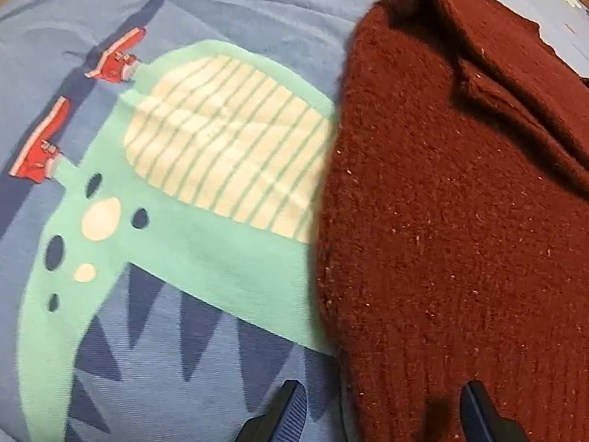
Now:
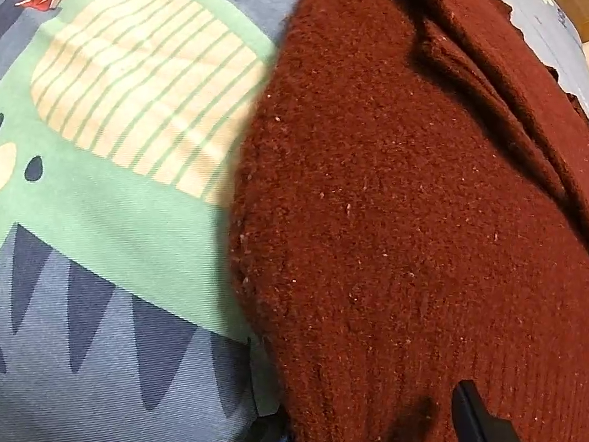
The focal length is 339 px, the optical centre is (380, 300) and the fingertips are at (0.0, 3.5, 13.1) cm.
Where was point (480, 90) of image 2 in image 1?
[519, 120]
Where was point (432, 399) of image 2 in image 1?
[499, 399]
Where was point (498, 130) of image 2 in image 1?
[541, 154]
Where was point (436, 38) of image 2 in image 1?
[471, 78]
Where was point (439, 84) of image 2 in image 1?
[482, 119]
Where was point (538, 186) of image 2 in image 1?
[586, 200]
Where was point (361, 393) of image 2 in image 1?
[438, 395]
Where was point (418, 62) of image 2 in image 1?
[460, 102]
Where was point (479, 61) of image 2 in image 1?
[515, 91]
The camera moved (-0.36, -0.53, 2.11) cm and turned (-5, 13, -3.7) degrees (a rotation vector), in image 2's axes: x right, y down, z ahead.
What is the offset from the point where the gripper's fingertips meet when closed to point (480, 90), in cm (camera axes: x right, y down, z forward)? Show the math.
In image 1: (519, 120)
Lens distortion: too large to triangulate
Depth by eye: about 15.5 cm
Right of the camera: about 5.5 cm
Down from the camera: about -11.5 cm
From the fingertips = (right, down, depth) - fingertips = (5.5, -11.5, 15.5) - (0.0, 3.5, 13.1) = (5.5, -15.0, 2.4) cm
Between the fingers? no
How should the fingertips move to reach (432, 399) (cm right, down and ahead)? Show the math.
In image 1: (499, 399)
Lens distortion: too large to triangulate
Depth by eye: about 13.3 cm
Right of the camera = (x - centre x) * depth / focal length = (432 - 380) * 13.3 / 339 = 2.0 cm
Down from the camera = (y - centre y) * depth / focal length = (399 - 300) * 13.3 / 339 = 3.9 cm
From the fingertips = (right, down, depth) - fingertips = (2.0, 3.9, 13.3) - (0.0, 3.5, 13.1) = (2.0, 0.4, 0.2) cm
Between the fingers? maybe
